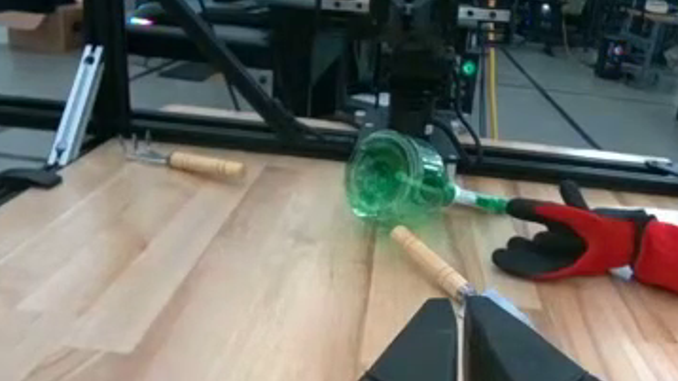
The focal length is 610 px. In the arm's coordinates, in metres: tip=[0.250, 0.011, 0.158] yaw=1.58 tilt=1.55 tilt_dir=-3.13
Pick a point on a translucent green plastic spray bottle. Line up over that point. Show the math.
Translucent green plastic spray bottle: pixel (400, 188)
Spot straight below the gripper: below the picture
Error right in the picture ≈ -0.002 m
Error up in the picture ≈ 0.427 m
Picture right, in the arm's axes = (cos(yaw), sin(yaw)) = (cos(1.58), sin(1.58)) = (-0.009, 1.000)
Picture up, in the arm's axes = (-sin(yaw), cos(yaw)) = (-1.000, -0.009)
Move = error right × picture right + error up × picture up = -0.002 × (-0.009, 1.000) + 0.427 × (-1.000, -0.009) = (-0.427, -0.006) m
Target = tip + move = (0.250, 0.011) + (-0.427, -0.006) = (-0.177, 0.005) m
Length of the move = √((-0.427)² + (-0.006)²) = 0.427 m
Already lined up (within 0.02 m)? 0.427 ≥ 0.02, so no
